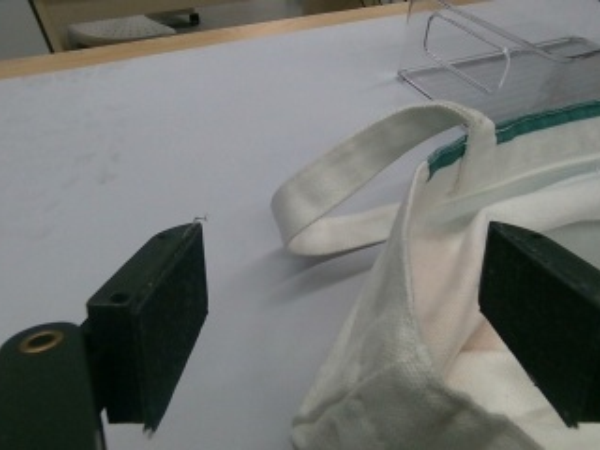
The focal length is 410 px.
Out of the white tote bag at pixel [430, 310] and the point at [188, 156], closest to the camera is the white tote bag at pixel [430, 310].
